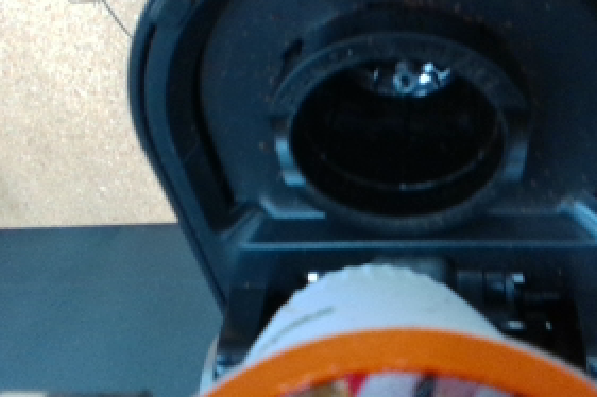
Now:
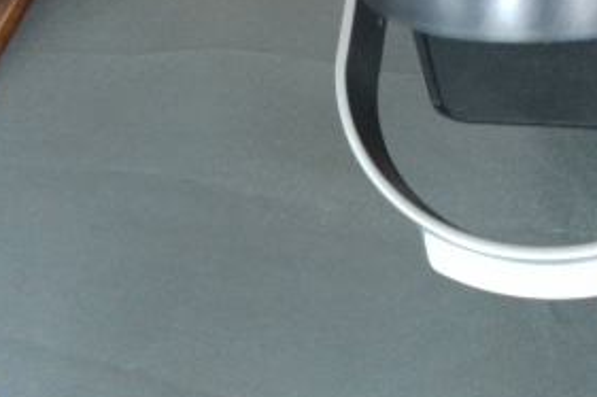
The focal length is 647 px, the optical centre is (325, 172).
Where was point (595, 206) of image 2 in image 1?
out of view
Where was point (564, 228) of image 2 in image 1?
out of view
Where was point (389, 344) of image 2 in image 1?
out of view
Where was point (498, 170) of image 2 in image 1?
out of view
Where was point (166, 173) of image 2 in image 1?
out of view
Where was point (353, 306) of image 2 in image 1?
out of view
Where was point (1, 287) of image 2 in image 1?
out of view
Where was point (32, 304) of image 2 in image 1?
out of view
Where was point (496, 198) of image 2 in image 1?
out of view
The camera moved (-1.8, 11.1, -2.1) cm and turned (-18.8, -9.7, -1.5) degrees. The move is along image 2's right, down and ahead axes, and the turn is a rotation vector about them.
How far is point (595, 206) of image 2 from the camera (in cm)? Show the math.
Same point in image 1: out of view, so can't triangulate
Depth by eye ≈ 39.9 cm
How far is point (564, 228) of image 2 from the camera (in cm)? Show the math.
Same point in image 1: out of view, so can't triangulate
Depth by eye ≈ 39.7 cm
